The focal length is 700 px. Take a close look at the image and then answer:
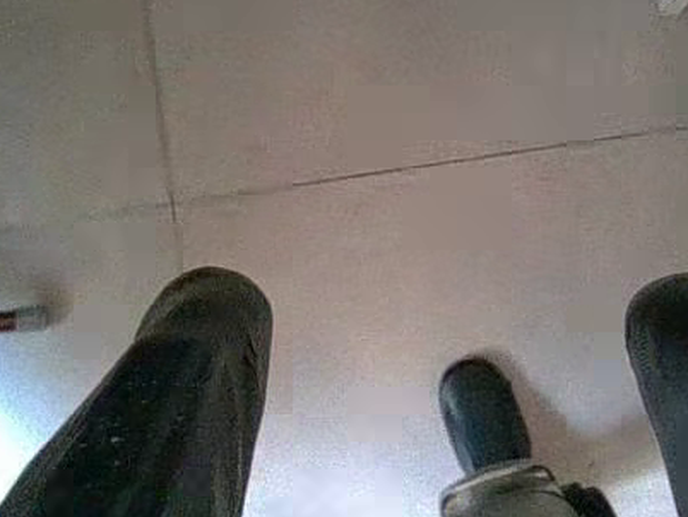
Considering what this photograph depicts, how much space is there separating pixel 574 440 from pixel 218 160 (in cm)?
42.4

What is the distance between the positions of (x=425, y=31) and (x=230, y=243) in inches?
10.65

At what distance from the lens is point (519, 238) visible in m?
0.642

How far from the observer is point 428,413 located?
65.5 cm

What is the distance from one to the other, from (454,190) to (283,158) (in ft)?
0.535

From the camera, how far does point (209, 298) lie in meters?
0.092

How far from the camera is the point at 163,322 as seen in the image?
8.5 cm

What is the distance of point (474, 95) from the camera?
654mm

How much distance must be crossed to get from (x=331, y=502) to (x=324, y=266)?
227 mm

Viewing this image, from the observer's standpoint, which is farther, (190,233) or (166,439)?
(190,233)

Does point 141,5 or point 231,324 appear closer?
point 231,324

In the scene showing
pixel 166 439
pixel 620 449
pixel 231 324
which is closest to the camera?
pixel 166 439

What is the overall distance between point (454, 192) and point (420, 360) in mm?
161

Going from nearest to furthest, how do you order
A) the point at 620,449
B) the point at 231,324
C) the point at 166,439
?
the point at 166,439 < the point at 231,324 < the point at 620,449

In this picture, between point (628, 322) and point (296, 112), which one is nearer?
point (628, 322)

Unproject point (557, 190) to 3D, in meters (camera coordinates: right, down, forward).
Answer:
(0.199, -0.063, 0.641)

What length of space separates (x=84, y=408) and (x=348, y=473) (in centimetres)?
62.8

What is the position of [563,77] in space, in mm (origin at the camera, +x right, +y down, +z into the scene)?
(206, -169, 643)

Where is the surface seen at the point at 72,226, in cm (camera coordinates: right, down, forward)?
(-25.5, -3.0, 68.9)

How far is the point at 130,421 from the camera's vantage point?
6.7 cm

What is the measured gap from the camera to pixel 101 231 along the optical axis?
0.685 m

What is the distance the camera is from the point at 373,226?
0.668m

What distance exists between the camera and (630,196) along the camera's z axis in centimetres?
63.1
